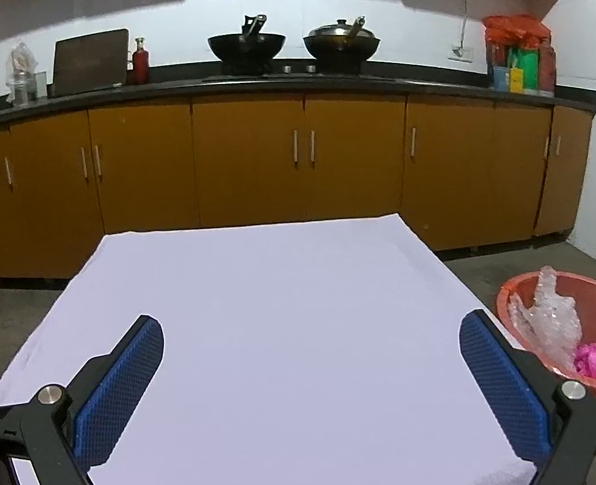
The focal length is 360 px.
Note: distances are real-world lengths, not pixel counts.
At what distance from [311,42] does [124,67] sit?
87.3 cm

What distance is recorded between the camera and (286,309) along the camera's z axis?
0.419 metres

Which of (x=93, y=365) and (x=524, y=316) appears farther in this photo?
(x=524, y=316)

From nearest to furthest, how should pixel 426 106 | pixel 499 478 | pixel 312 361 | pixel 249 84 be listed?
pixel 499 478 → pixel 312 361 → pixel 249 84 → pixel 426 106

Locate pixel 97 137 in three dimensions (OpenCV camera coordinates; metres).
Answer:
(-0.691, -0.342, 1.048)

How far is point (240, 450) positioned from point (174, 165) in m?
1.052

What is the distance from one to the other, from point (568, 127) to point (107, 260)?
184.2 cm

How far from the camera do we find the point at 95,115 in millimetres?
1015

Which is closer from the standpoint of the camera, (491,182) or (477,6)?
(491,182)

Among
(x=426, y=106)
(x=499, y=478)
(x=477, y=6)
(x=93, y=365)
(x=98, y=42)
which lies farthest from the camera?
(x=477, y=6)

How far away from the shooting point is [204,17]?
4.540 feet

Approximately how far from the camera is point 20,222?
111.2 centimetres

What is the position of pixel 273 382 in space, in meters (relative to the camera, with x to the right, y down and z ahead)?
(-0.024, 0.130, 0.314)

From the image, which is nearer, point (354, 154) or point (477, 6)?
point (354, 154)

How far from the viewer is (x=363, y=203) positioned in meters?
1.296

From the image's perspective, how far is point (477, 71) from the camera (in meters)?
1.651

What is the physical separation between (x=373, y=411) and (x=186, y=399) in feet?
0.537

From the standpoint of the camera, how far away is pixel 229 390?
0.990 feet

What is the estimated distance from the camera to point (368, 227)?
25.09 inches

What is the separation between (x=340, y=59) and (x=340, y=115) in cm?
32.1

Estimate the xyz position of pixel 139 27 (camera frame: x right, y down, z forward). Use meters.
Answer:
(-0.766, -0.994, 1.351)

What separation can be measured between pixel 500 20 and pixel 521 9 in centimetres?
31.5

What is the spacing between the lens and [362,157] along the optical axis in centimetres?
121.9
